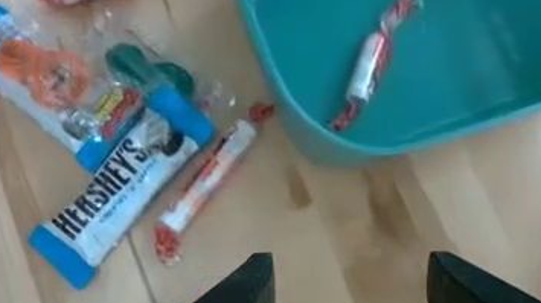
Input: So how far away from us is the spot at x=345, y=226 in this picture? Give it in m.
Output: About 0.241m.
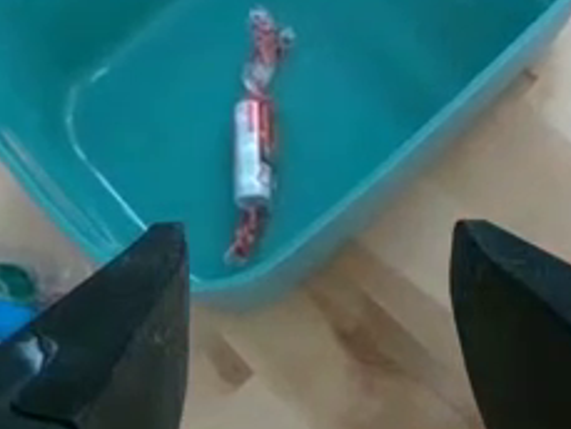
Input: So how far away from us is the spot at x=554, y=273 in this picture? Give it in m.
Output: About 0.091m.
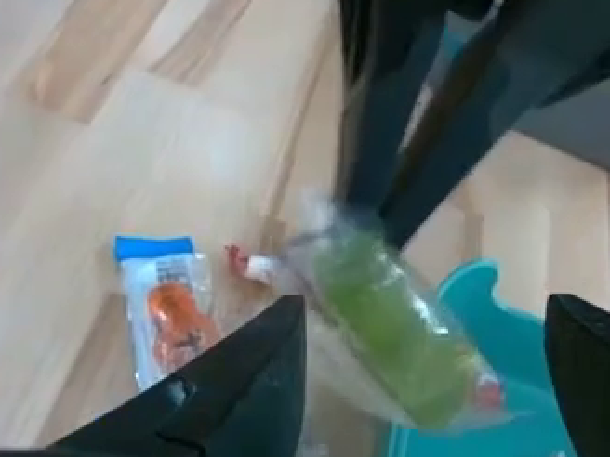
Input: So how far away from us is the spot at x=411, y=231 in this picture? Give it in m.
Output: About 0.124m.
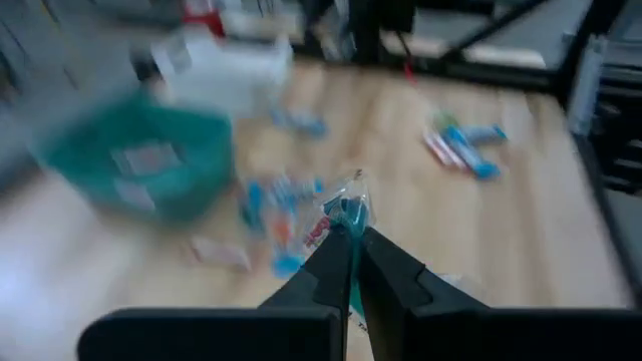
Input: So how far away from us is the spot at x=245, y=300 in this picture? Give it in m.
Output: About 0.317m.
